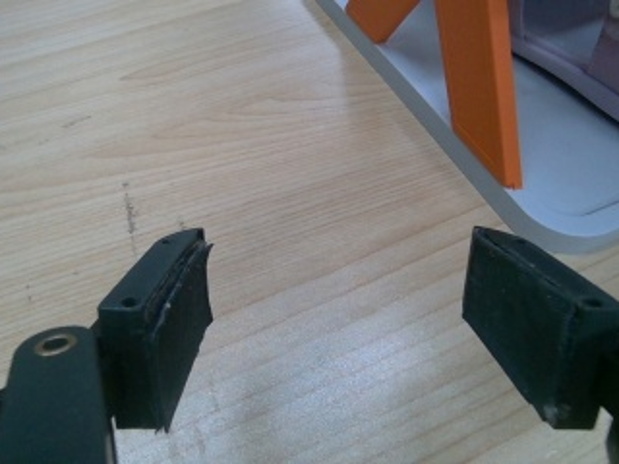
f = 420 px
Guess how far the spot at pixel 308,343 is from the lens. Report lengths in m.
Roughly 0.144 m from the viewpoint.
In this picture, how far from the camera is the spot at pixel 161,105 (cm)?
Close to 21.5 cm.
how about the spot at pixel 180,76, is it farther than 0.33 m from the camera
no
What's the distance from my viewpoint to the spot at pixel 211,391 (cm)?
I'd say 13.5 cm.
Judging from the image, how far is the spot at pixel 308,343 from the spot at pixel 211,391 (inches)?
Straight line: 1.4 in.
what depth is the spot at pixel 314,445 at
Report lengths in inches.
Approximately 5.0 in.
